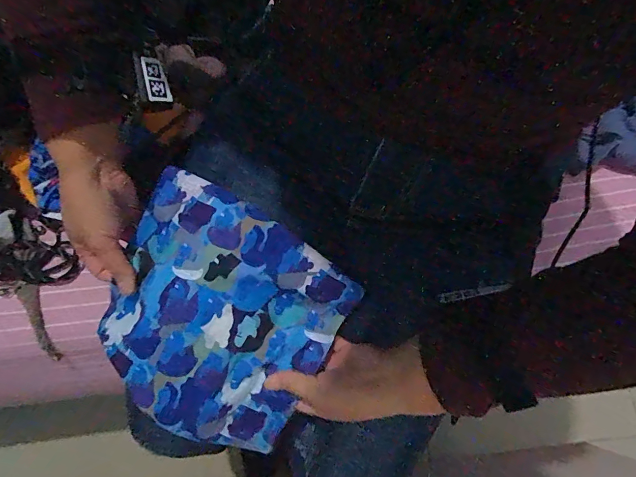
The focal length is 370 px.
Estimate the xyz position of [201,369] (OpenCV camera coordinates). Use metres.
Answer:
(-0.108, 0.122, 0.347)

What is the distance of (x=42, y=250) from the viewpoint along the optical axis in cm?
45.8

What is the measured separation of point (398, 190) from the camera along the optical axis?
377 mm

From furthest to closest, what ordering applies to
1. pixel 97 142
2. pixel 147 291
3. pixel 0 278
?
pixel 0 278 > pixel 147 291 > pixel 97 142

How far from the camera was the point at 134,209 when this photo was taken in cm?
37.0

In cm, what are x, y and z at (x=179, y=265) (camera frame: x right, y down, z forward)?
(-13.1, 2.5, 35.4)

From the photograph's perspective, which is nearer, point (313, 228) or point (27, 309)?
point (313, 228)

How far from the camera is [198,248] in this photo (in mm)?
356

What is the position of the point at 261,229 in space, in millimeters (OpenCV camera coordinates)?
(-54, -9, 361)

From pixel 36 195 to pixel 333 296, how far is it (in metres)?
0.37

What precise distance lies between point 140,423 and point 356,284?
0.24 meters

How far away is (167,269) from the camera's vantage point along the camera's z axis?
35.6 cm

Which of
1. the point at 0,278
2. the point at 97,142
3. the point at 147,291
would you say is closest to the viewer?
the point at 97,142

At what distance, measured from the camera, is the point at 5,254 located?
44.4 cm

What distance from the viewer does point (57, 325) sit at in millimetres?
464

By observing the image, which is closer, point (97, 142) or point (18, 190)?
point (97, 142)

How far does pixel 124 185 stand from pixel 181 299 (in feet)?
0.40

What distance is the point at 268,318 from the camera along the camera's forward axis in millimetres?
367

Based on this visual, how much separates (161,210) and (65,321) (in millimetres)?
221

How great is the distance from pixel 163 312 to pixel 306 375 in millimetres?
147

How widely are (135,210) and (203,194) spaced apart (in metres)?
0.07

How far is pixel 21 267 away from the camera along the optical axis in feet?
1.48

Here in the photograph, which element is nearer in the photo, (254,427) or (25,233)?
(254,427)
